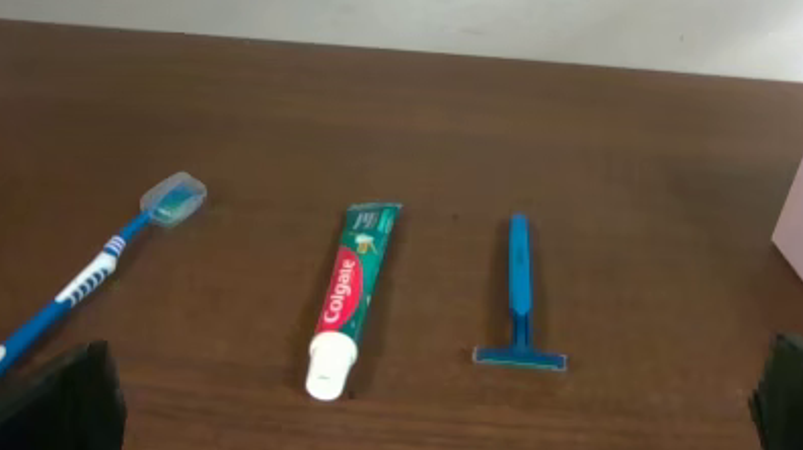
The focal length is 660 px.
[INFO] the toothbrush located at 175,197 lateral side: left
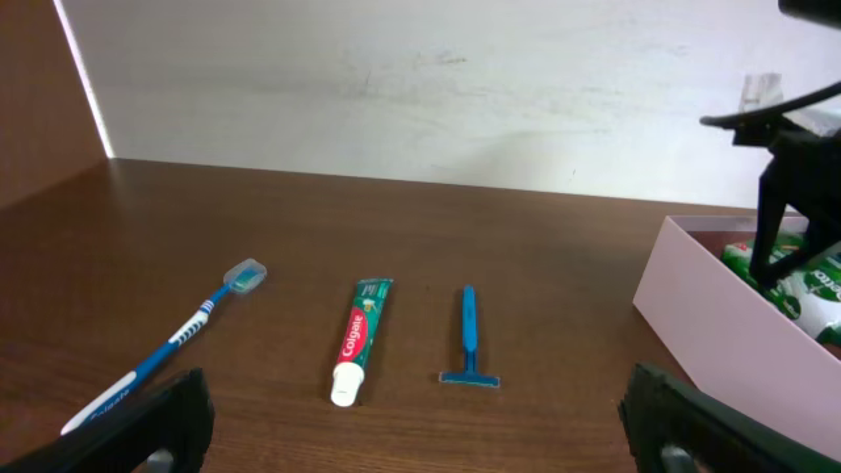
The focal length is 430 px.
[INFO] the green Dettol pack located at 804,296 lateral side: right
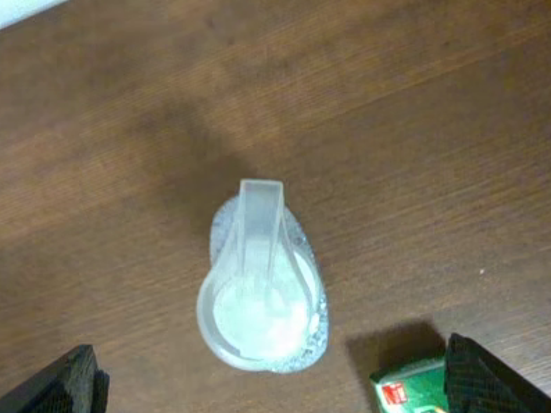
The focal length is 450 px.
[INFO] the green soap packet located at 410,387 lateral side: right
